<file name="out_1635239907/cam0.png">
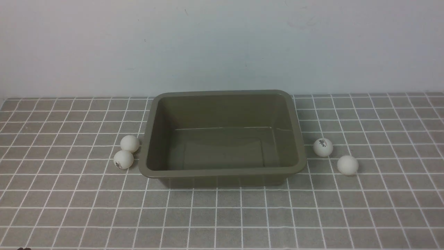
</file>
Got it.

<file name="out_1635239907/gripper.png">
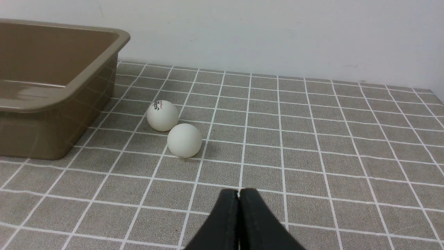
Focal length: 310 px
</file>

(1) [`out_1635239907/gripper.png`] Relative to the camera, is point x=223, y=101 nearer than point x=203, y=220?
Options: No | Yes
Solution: No
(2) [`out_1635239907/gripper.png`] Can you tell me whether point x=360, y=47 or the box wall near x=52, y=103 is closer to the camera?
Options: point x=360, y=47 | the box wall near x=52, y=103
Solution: the box wall near x=52, y=103
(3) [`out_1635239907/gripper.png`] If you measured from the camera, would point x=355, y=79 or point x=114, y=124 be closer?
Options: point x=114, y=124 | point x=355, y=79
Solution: point x=114, y=124
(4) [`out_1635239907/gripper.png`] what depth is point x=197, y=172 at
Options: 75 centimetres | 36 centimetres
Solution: 36 centimetres
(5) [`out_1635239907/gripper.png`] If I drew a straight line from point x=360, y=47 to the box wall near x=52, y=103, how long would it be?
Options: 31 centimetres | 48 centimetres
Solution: 48 centimetres
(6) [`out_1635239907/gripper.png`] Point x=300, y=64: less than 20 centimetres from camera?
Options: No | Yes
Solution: No
